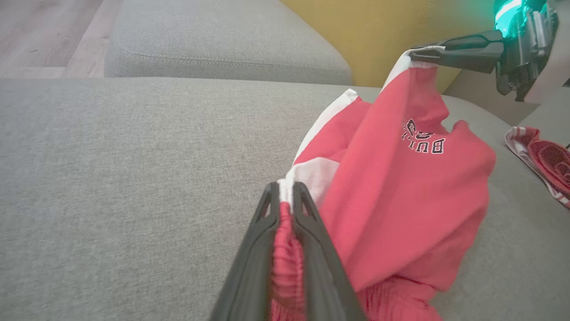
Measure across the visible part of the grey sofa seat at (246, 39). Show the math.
Actual size ~ 50.7 cm
Edges: (112, 35), (328, 42)
Apparent size = sqrt((328 - 112)**2 + (42 - 35)**2) = 216 px
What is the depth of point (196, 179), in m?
0.16
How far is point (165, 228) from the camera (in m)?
0.13
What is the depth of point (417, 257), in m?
0.12
